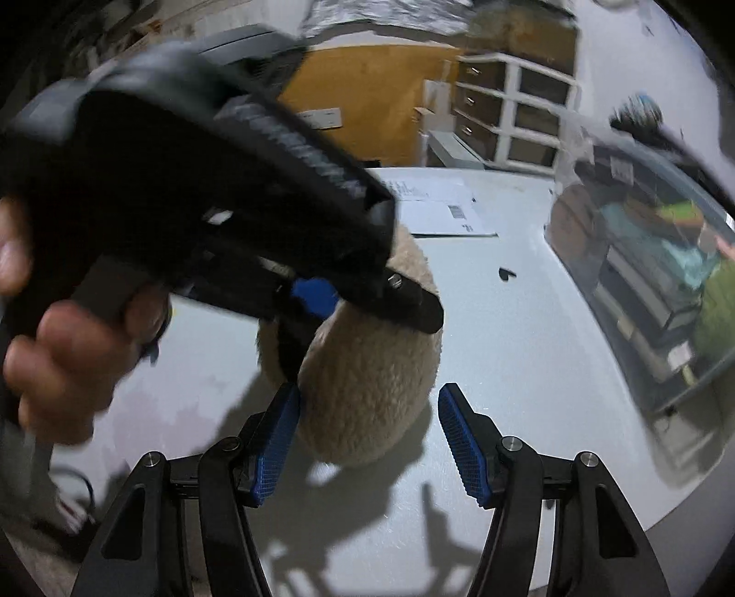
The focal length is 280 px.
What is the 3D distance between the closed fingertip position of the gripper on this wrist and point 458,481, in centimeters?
11.9

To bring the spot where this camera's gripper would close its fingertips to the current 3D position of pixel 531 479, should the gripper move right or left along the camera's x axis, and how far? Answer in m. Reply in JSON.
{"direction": "right", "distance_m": 0.042}

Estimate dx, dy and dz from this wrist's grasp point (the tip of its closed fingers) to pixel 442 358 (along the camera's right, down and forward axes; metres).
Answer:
(0.064, 0.002, 0.121)

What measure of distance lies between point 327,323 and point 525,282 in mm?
288

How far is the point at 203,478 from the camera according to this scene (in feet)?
0.189

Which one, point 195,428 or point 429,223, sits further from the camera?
point 429,223

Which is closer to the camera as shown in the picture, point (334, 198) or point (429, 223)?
point (334, 198)

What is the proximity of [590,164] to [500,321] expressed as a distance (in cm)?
22.1

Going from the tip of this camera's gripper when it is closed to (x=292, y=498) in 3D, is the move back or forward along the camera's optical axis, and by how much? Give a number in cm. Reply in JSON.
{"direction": "forward", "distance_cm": 4.6}

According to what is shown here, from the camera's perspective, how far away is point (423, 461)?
192 mm

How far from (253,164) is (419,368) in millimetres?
105

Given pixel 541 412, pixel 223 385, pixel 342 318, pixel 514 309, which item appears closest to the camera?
pixel 342 318

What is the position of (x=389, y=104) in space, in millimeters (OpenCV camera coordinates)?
(71, -810, 860)

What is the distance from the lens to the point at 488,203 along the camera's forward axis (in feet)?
1.430

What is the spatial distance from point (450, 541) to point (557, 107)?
78.8 centimetres

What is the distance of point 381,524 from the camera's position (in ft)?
0.529

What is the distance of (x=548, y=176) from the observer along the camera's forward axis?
21.93 inches

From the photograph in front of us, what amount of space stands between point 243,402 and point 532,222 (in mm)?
482

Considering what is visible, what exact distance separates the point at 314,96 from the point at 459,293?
1.022 meters

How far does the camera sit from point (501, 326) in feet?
0.883

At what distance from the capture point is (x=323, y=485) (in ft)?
0.599

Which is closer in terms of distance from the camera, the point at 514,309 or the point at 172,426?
the point at 172,426

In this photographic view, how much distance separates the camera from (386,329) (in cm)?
10.9

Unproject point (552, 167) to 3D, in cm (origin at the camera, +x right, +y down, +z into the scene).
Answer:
(47.0, -38.5, 54.6)

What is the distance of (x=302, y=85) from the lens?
2.589 ft

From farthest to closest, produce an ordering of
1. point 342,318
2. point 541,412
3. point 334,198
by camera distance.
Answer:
point 541,412, point 342,318, point 334,198

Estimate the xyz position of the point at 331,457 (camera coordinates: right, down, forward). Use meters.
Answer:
(-0.019, 0.069, 0.125)
